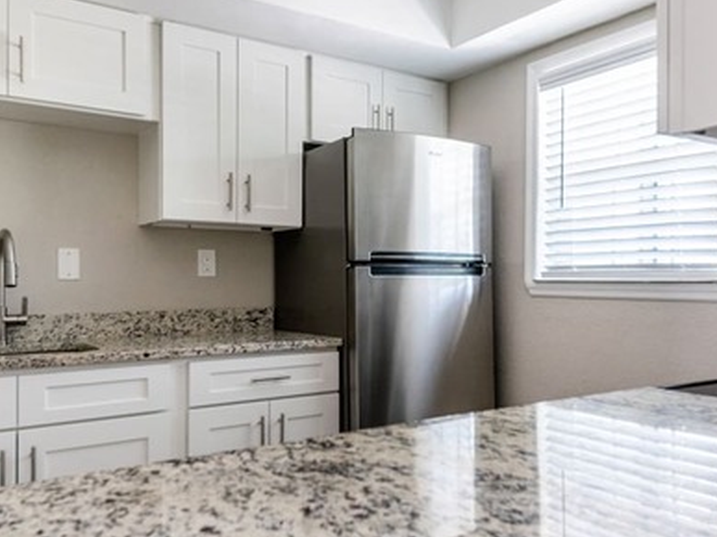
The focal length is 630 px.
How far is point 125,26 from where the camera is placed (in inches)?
91.2

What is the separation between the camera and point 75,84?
2.23 meters

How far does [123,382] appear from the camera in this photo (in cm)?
209

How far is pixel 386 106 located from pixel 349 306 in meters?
1.07

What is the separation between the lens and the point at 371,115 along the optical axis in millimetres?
2912

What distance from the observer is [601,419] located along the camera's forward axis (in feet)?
3.29

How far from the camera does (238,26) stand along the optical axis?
2.48m

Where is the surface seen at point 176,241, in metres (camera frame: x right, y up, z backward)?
(-0.79, 0.12, -2.75)

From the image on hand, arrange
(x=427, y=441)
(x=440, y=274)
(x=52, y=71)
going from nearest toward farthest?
(x=427, y=441) < (x=52, y=71) < (x=440, y=274)

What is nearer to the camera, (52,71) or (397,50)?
(52,71)

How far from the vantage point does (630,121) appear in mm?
2352

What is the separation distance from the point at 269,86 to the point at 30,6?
90 centimetres

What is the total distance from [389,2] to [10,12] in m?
1.36

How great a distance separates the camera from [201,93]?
97.6 inches

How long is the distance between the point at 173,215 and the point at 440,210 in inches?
41.7

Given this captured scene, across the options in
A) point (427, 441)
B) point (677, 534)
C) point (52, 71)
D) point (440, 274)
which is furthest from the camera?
point (440, 274)

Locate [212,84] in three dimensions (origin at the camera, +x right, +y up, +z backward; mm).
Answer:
(-578, 729, -2507)

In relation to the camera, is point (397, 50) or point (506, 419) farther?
point (397, 50)

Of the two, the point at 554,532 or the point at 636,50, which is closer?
the point at 554,532

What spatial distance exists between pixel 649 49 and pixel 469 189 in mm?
842

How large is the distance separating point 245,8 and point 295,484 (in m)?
2.01

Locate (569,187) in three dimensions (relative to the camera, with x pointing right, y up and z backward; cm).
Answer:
(87, 33, -259)

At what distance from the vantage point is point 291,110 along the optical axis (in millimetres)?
2697
